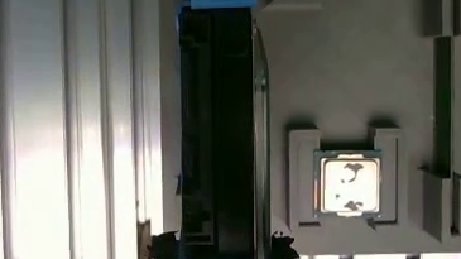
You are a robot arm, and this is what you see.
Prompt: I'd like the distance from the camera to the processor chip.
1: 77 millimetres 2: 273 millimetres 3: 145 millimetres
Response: 2

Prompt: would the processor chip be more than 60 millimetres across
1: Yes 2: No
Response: 2

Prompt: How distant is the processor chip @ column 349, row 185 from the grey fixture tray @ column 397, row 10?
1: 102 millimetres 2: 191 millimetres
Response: 1

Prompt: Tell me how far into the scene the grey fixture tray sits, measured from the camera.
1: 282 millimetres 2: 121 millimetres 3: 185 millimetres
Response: 1

